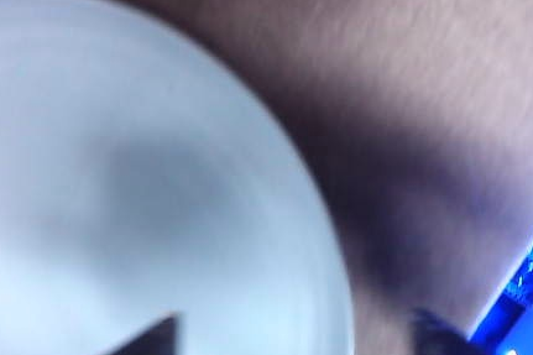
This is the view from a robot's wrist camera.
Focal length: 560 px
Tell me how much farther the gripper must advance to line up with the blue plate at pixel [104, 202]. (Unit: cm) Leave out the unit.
6

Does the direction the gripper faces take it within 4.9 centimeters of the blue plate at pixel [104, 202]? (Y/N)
N

